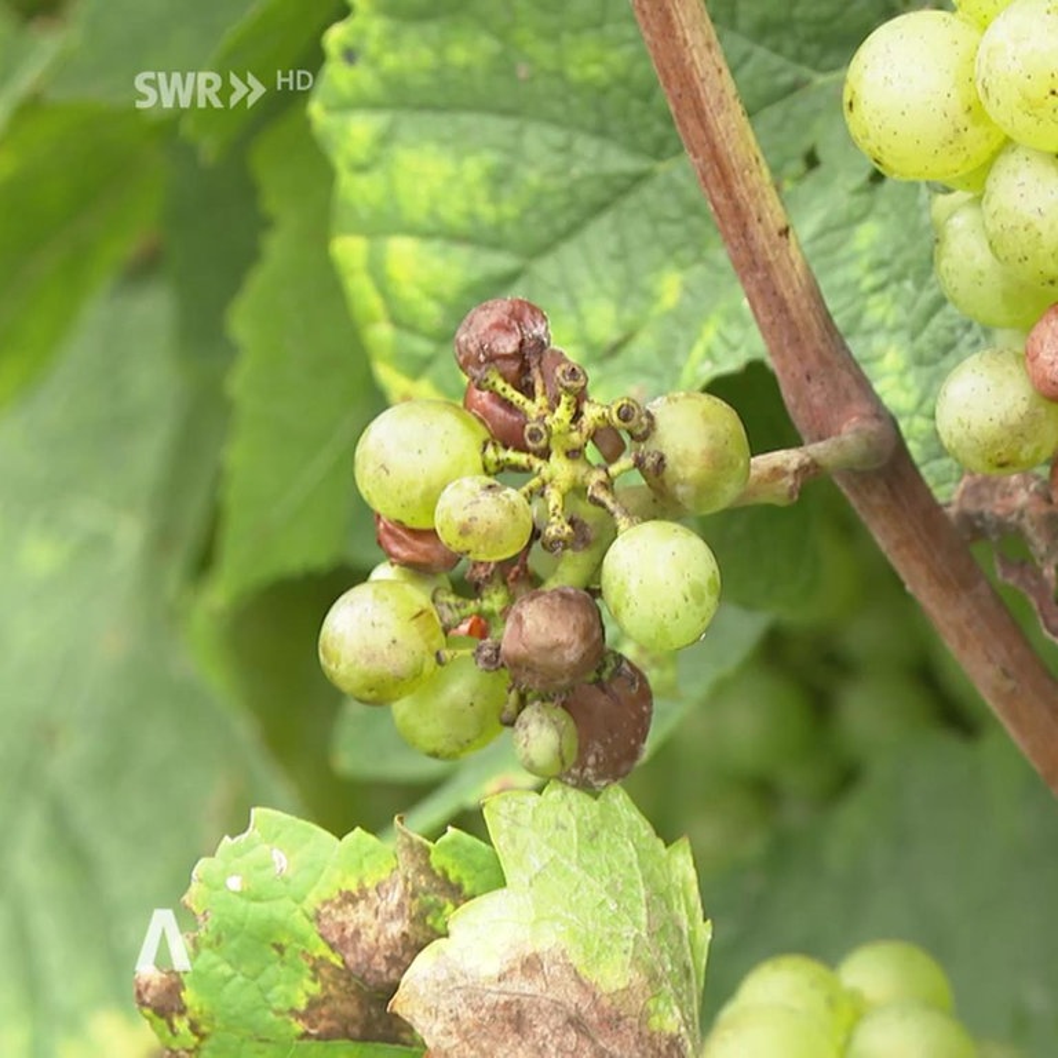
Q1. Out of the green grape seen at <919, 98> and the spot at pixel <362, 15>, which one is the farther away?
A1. spot at pixel <362, 15>

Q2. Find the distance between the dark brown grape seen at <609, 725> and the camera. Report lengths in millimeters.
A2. 270

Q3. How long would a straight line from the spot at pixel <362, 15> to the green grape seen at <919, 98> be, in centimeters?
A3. 10.8

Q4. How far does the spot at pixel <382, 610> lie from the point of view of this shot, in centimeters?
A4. 26.5

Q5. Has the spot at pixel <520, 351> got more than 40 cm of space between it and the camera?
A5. no

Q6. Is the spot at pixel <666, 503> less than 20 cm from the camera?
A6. no

